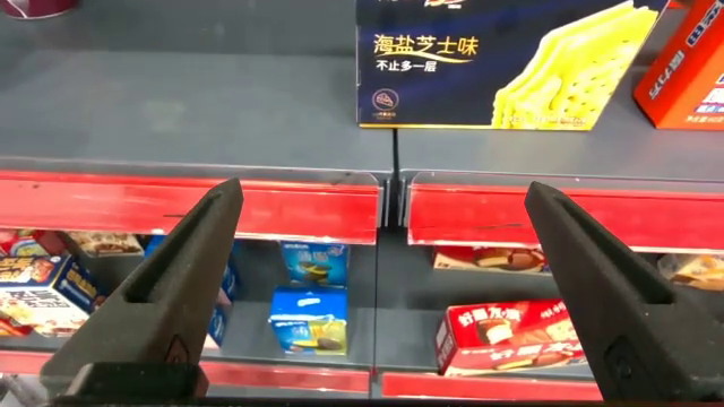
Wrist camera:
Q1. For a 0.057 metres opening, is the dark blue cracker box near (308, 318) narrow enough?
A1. Nope.

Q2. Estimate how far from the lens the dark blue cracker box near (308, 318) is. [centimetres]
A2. 45.8

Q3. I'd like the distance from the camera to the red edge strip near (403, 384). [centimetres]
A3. 53.5

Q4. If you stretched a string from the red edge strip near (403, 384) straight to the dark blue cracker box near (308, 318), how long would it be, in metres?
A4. 0.192

